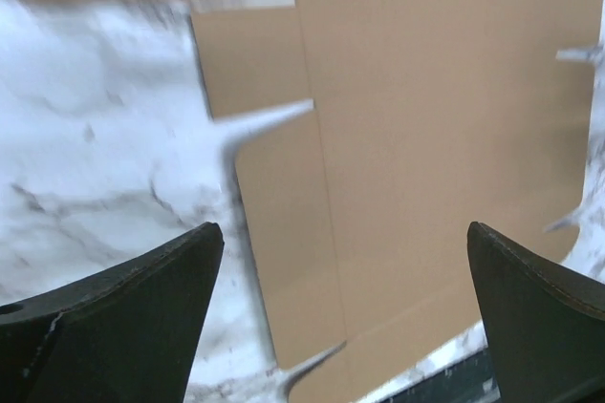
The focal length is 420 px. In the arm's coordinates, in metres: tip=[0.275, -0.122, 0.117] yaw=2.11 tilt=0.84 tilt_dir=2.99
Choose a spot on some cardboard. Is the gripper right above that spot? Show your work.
Cardboard: at (439, 144)
Going straight down, the gripper lands at: (241, 173)
Error right in the image ~ 0.154 m
Error up in the image ~ 0.001 m
Image right, in the arm's axes = (cos(yaw), sin(yaw)) = (cos(2.11), sin(2.11)) = (-0.513, 0.858)
Image up, in the arm's axes = (-sin(yaw), cos(yaw)) = (-0.858, -0.513)
Move = error right * image right + error up * image up = 0.154 * (-0.513, 0.858) + 0.001 * (-0.858, -0.513) = (-0.080, 0.132) m
New position = tip + move = (0.275, -0.122) + (-0.080, 0.132) = (0.195, 0.010) m
Distance to move = sqrt((-0.080)**2 + 0.132**2) = 0.154 m
Lined up (within 0.02 m)? 0.154 >= 0.02, so no
